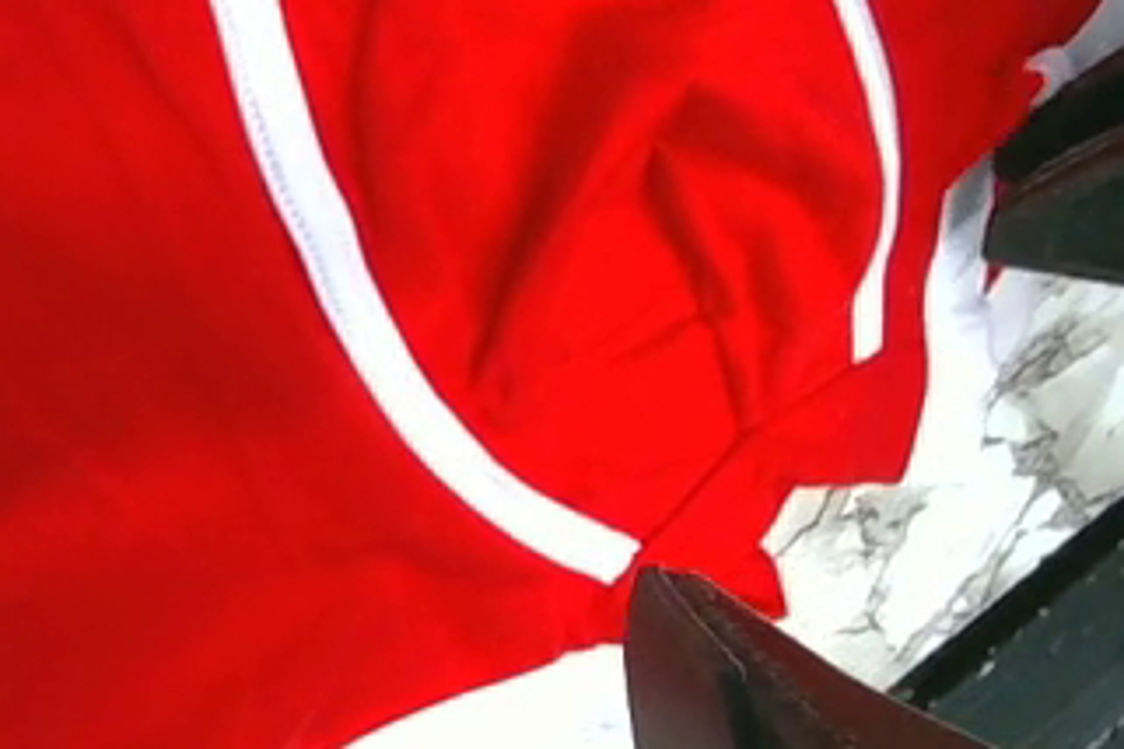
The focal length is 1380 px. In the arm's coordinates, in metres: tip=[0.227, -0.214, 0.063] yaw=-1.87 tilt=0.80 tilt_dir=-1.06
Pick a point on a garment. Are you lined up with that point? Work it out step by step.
Garment: at (260, 117)
Spot straight below the gripper: (111, 478)
Offset right in the picture ≈ 0.023 m
Offset up in the picture ≈ 0.046 m
Picture right, in the arm's axes = (cos(yaw), sin(yaw)) = (cos(-1.87), sin(-1.87)) = (-0.295, -0.956)
Picture up, in the arm's axes = (-sin(yaw), cos(yaw)) = (0.956, -0.295)
Move = offset right × picture right + offset up × picture up = 0.023 × (-0.295, -0.956) + 0.046 × (0.956, -0.295) = (0.037, -0.036) m
New position = tip + move = (0.227, -0.214) + (0.037, -0.036) = (0.264, -0.250) m
Distance to move = √(0.037² + (-0.036)²) = 0.052 m
Lined up (within 0.02 m)? 0.052 ≥ 0.02, so no
